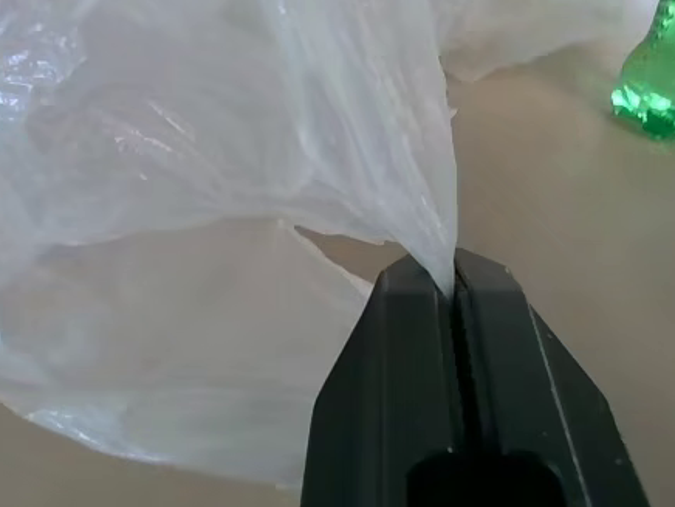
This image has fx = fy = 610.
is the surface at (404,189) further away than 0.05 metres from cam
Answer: yes
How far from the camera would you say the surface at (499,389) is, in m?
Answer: 0.063 metres
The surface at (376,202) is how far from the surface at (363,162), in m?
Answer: 0.007 metres
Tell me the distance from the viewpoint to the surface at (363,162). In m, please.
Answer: 0.092 metres
